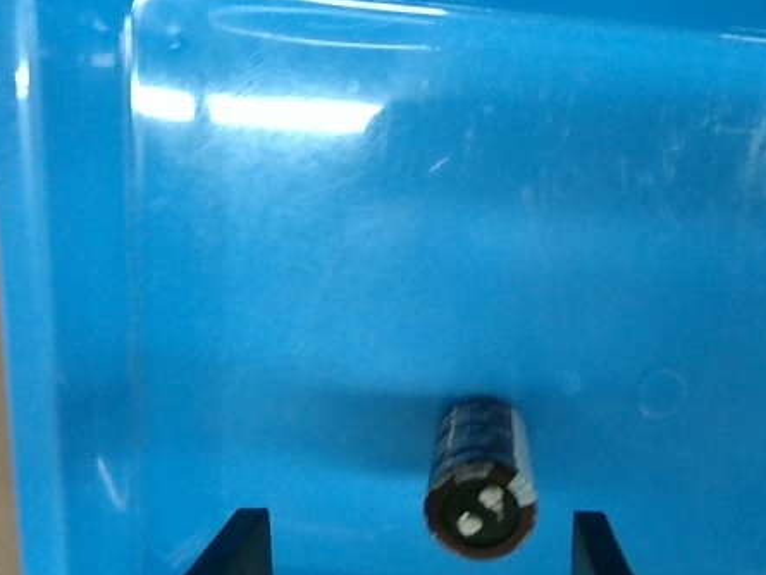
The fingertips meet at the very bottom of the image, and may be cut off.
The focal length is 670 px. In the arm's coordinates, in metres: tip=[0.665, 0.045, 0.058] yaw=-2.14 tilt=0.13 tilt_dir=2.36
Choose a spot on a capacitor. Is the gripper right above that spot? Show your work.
Capacitor: at (477, 476)
Going straight down, the gripper lands at: (424, 529)
Offset right in the picture ≈ 0.015 m
Offset up in the picture ≈ 0.016 m
Picture right, in the arm's axes = (cos(yaw), sin(yaw)) = (cos(-2.14), sin(-2.14)) = (-0.539, -0.842)
Picture up, in the arm's axes = (-sin(yaw), cos(yaw)) = (0.842, -0.539)
Move = offset right × picture right + offset up × picture up = 0.015 × (-0.539, -0.842) + 0.016 × (0.842, -0.539) = (0.005, -0.021) m
Goal = tip + move = (0.665, 0.045) + (0.005, -0.021) = (0.670, 0.024) m
Distance to move = √(0.005² + (-0.021)²) = 0.022 m
Lined up (within 0.02 m)? 0.022 ≥ 0.02, so no
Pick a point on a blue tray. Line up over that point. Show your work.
Blue tray: at (62, 233)
Going straight down, the gripper lands at: (424, 529)
Offset right in the picture ≈ -0.100 m
Offset up in the picture ≈ 0.078 m
Picture right, in the arm's axes = (cos(yaw), sin(yaw)) = (cos(-2.14), sin(-2.14)) = (-0.539, -0.842)
Picture up, in the arm's axes = (-sin(yaw), cos(yaw)) = (0.842, -0.539)
Move = offset right × picture right + offset up × picture up = -0.100 × (-0.539, -0.842) + 0.078 × (0.842, -0.539) = (0.120, 0.042) m
Goal = tip + move = (0.665, 0.045) + (0.120, 0.042) = (0.785, 0.087) m
Distance to move = √(0.120² + 0.042²) = 0.127 m
Lined up before moving (within 0.02 m)? 0.127 ≥ 0.02, so no
